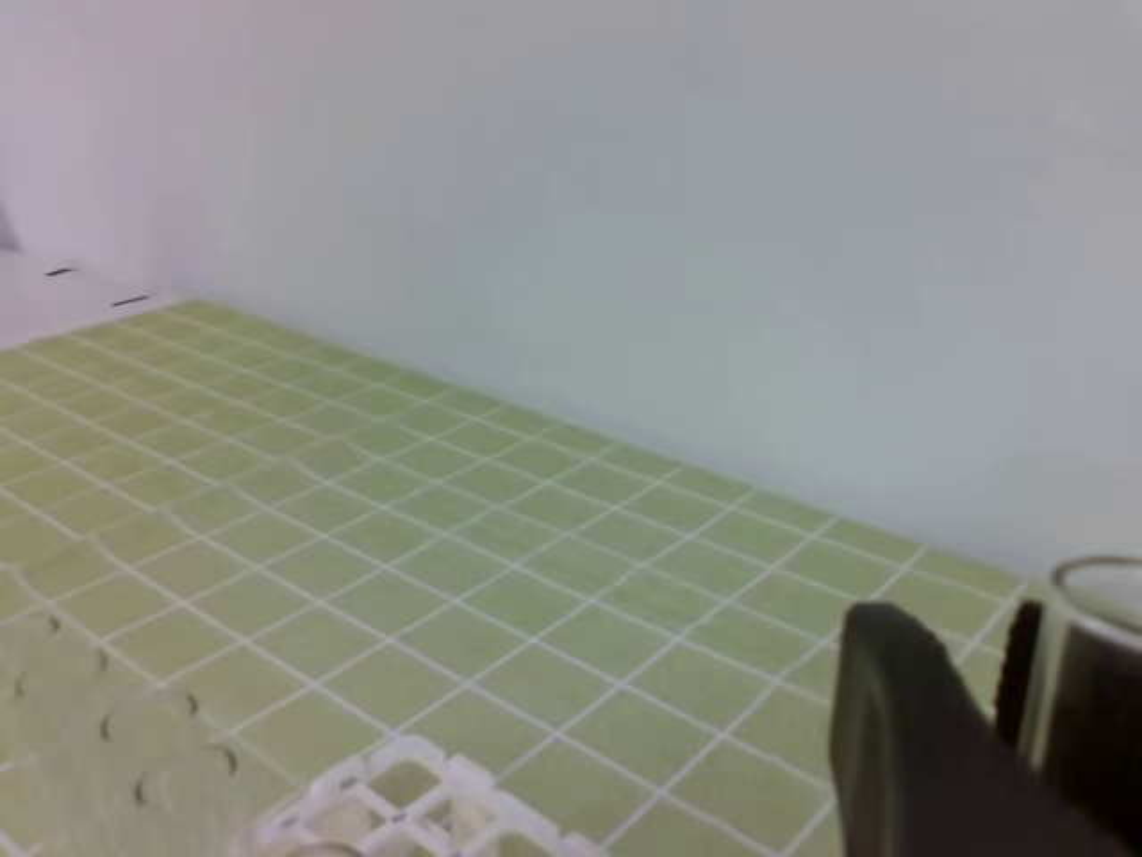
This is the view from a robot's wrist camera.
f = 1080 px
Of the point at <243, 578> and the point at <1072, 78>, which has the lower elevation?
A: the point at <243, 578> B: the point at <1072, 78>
A: the point at <243, 578>
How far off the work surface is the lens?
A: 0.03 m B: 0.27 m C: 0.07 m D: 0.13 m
B: 0.27 m
